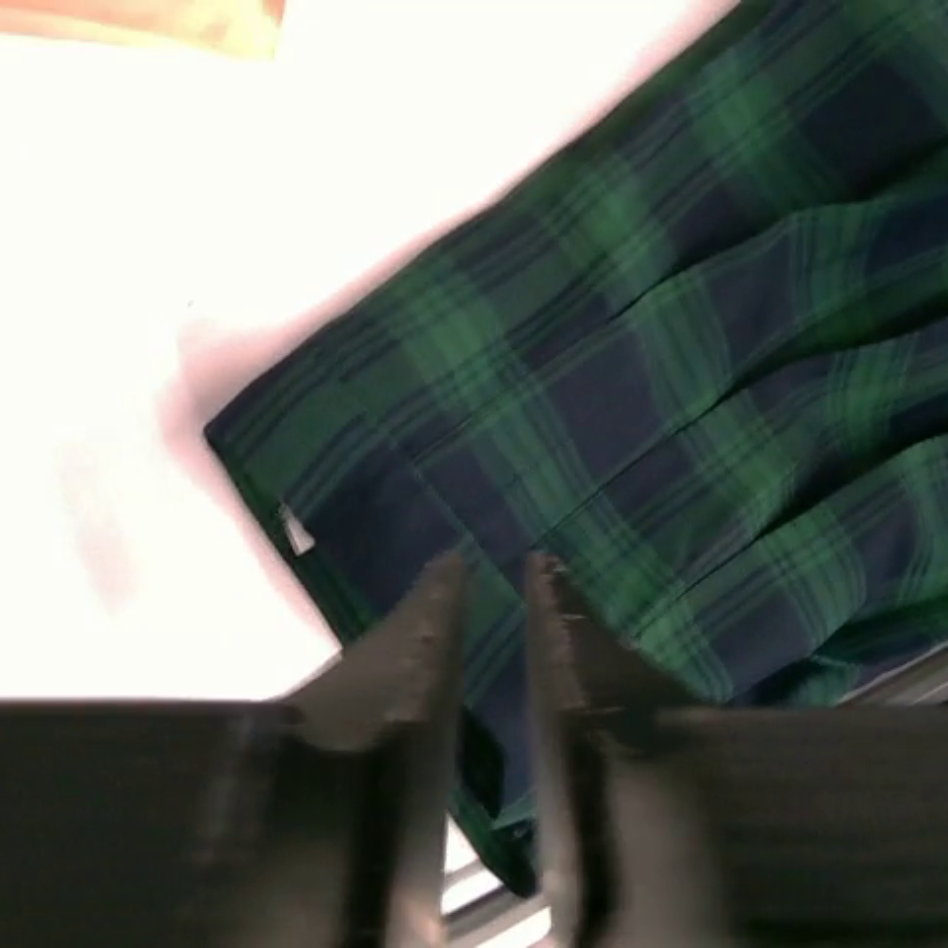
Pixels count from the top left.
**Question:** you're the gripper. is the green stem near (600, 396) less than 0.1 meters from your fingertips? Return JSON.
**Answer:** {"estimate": null}

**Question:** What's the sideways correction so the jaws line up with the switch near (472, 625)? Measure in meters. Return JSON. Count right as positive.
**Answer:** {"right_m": null}

